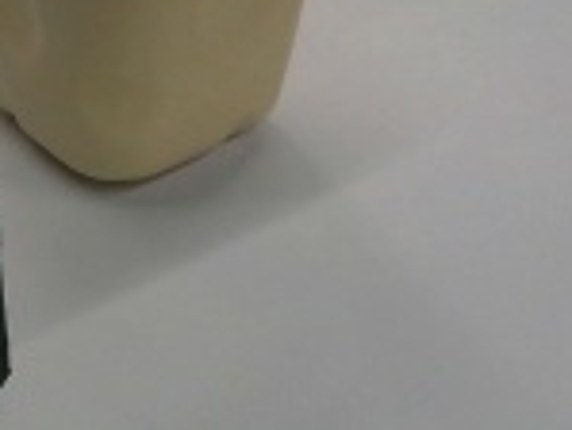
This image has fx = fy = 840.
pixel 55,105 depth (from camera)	23.5 cm.
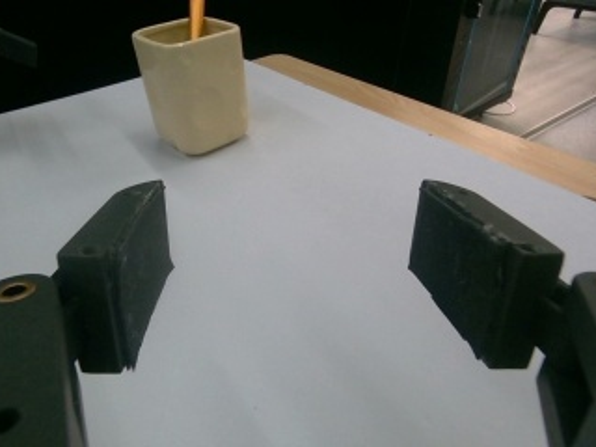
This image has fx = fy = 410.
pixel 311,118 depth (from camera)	46.6 cm.
